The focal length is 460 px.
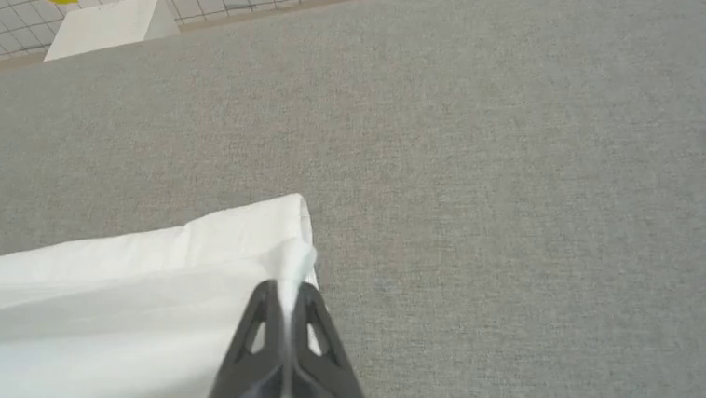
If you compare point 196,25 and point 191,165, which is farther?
point 196,25

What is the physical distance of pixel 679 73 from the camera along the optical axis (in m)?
0.310

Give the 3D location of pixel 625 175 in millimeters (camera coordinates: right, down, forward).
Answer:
(140, -11, 268)

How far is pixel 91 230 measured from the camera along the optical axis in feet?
0.916

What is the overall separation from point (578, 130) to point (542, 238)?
0.250 ft

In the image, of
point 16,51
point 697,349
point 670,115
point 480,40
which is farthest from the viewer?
point 16,51

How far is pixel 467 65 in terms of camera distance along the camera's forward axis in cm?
33.0

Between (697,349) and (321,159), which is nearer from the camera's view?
(697,349)

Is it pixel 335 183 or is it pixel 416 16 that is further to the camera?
pixel 416 16

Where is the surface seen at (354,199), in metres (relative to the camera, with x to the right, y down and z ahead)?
(0.001, 0.001, 0.272)

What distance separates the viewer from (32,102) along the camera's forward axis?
0.381 m

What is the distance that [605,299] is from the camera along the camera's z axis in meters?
0.230

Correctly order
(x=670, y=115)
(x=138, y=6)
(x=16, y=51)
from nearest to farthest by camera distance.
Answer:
(x=670, y=115), (x=138, y=6), (x=16, y=51)

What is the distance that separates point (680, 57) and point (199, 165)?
0.302 metres

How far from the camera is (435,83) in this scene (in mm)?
322

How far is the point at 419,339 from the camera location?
224mm

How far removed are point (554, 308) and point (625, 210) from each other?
67mm

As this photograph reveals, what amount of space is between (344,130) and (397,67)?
2.56 inches

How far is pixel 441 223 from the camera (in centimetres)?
25.9

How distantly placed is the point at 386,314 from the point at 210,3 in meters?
0.860

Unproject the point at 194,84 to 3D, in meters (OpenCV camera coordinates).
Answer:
(-0.124, -0.090, 0.357)

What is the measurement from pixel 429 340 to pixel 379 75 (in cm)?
18.7

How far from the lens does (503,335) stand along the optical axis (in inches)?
8.76
